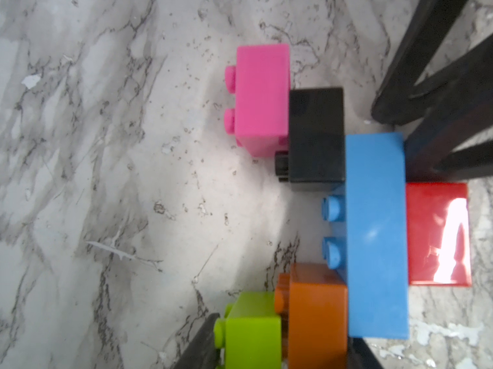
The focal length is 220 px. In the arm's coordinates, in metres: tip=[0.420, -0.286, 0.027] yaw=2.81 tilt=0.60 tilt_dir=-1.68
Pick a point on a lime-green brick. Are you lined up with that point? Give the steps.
Lime-green brick: pixel (247, 332)
Where the gripper would land, going straight down: (273, 323)
Gap right in the picture ≈ -0.005 m
Gap up in the picture ≈ 0.006 m, after correcting for the viewing angle (in raw pixels, the point is below the landing spot)
Picture right, in the arm's axes = (cos(yaw), sin(yaw)) = (cos(2.81), sin(2.81)) = (-0.946, 0.326)
Picture up, in the arm's axes = (-sin(yaw), cos(yaw)) = (-0.326, -0.946)
Move = gap right * picture right + gap up * picture up = -0.005 * (-0.946, 0.326) + 0.006 * (-0.326, -0.946) = (0.003, -0.007) m
Goal = tip + move = (0.420, -0.286) + (0.003, -0.007) = (0.423, -0.293) m
Length of the move = sqrt(0.003^2 + (-0.007)^2) = 0.008 m
Lined up (within 0.02 m)? 0.008 < 0.02, so yes
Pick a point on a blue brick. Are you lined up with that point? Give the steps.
Blue brick: pixel (369, 228)
Where the gripper would land, going straight down: (273, 323)
Gap right in the picture ≈ 0.037 m
Gap up in the picture ≈ 0.038 m
Picture right, in the arm's axes = (cos(yaw), sin(yaw)) = (cos(2.81), sin(2.81)) = (-0.946, 0.326)
Picture up, in the arm's axes = (-sin(yaw), cos(yaw)) = (-0.326, -0.946)
Move = gap right * picture right + gap up * picture up = 0.037 * (-0.946, 0.326) + 0.038 * (-0.326, -0.946) = (-0.047, -0.024) m
Goal = tip + move = (0.420, -0.286) + (-0.047, -0.024) = (0.373, -0.310) m
Length of the move = sqrt((-0.047)^2 + (-0.024)^2) = 0.053 m
Lined up (within 0.02 m)? 0.053 >= 0.02, so no
